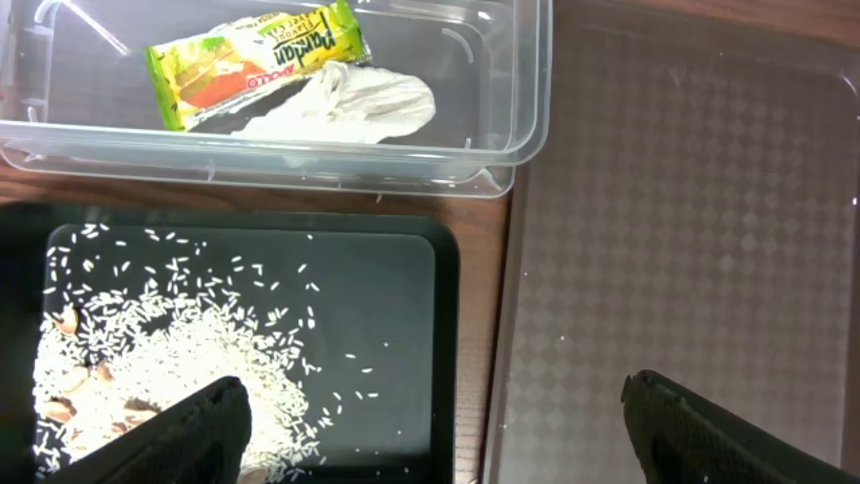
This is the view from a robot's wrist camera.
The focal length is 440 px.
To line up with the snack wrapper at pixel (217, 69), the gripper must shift left.
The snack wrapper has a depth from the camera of 0.272m.
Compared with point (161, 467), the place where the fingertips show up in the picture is higher.
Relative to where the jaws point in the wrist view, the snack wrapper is 0.050m up.
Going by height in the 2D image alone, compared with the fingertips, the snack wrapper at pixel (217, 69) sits higher.
